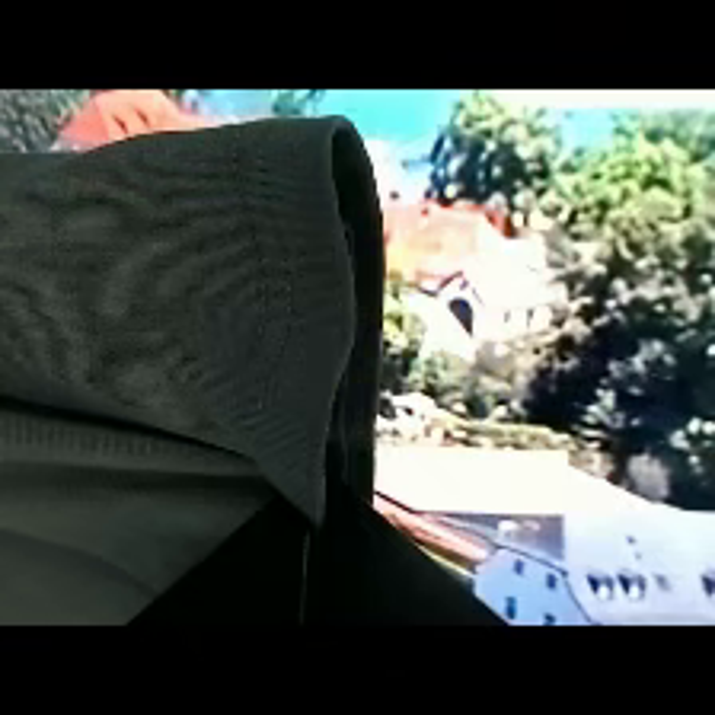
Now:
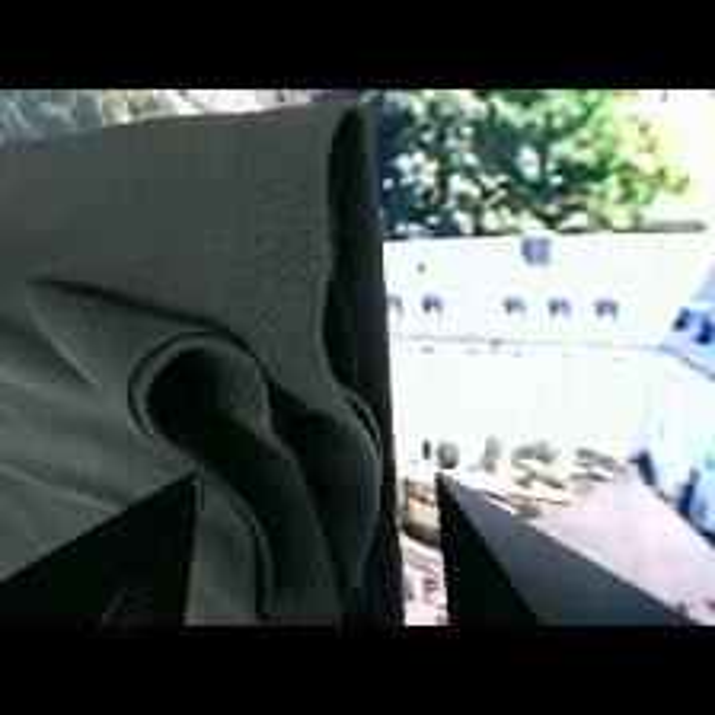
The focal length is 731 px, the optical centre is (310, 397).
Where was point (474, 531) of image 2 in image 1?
on the gripper
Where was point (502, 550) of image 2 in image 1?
on the gripper
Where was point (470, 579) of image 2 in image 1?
on the gripper
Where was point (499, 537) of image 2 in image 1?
on the gripper
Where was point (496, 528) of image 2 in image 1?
on the gripper
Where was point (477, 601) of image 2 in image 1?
on the gripper
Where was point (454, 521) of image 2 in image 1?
on the gripper
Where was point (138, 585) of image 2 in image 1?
on the gripper
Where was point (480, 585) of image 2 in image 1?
on the gripper
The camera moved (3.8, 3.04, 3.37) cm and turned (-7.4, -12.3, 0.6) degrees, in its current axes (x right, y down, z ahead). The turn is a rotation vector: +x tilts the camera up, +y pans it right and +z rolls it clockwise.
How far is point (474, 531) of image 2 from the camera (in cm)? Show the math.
In image 1: it moves with the camera, so can't triangulate
Depth by eye ≈ 16.2 cm
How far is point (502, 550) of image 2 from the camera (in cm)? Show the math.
In image 1: it moves with the camera, so can't triangulate
Depth by eye ≈ 14.9 cm
